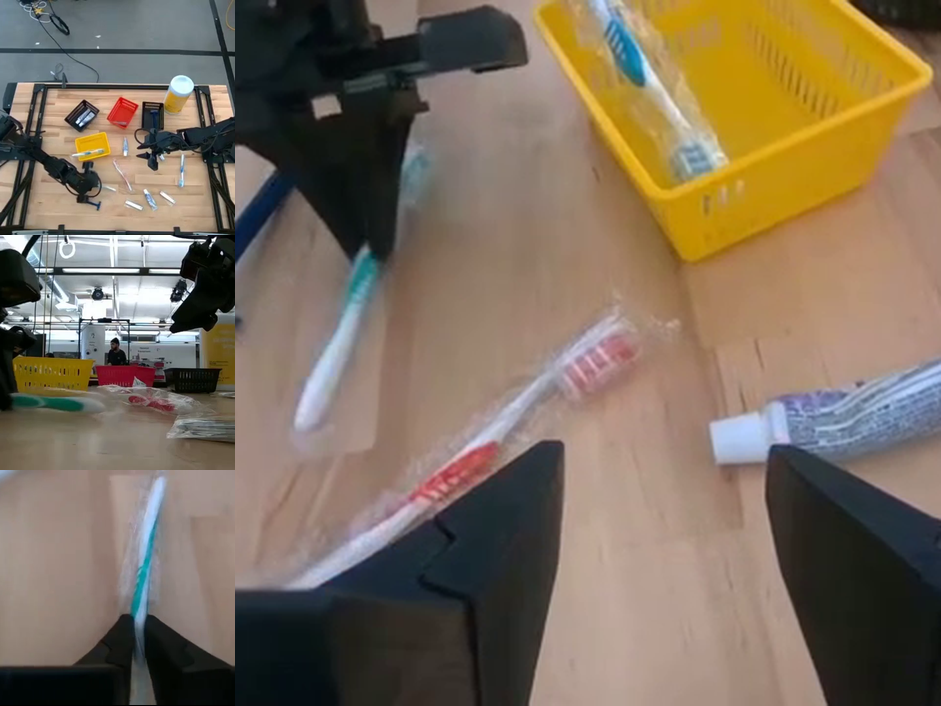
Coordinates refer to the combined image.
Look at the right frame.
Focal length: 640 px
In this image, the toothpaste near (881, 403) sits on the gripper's right.
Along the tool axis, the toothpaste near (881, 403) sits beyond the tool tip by 0.09 meters.
